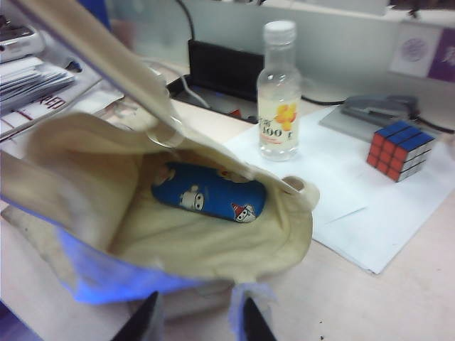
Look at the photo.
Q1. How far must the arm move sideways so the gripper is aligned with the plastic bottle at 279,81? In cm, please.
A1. right 6.7

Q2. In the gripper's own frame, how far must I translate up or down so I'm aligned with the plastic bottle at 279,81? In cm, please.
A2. down 4.9

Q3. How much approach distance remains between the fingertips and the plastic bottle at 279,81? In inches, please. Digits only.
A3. 15.3

